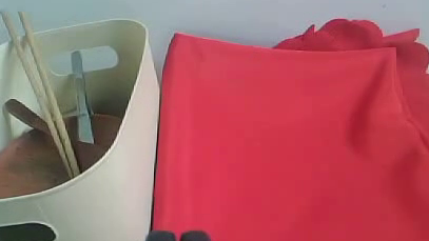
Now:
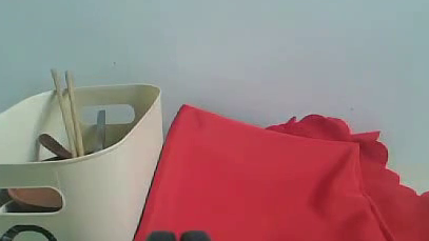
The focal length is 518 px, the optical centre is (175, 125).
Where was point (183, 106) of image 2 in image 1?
[176, 36]
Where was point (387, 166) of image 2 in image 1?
[428, 70]
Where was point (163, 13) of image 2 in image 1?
out of view
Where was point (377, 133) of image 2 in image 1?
[416, 31]
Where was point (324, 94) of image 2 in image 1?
out of view
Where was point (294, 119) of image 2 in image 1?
[313, 28]
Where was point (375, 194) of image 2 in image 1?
[423, 116]
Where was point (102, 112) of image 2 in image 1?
[77, 54]
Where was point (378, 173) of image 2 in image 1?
[419, 80]
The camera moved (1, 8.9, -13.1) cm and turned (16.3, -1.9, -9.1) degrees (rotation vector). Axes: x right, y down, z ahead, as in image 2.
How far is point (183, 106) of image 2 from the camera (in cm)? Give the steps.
Match in image 1: (176, 36)
Lens distortion: small
With the camera's turn undone = (176, 36) rotated by (-16.3, 1.9, 9.1) degrees = (195, 187)
Disparity in y = 187 - 106 = 81 px
Pixels from centre = 187 - 125 = 62 px
Depth = (focal length * move down - pixels from centre * move ahead) / disparity = (518 * 8.9 - 62 * (-13.1)) / 81 = (4610.2 - (-812.2)) / 81 = 5422.4 / 81 = 66.9 cm
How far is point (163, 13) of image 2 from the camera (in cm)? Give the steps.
Match in image 1: out of view, so can't triangulate
Depth by eye: about 66.4 cm
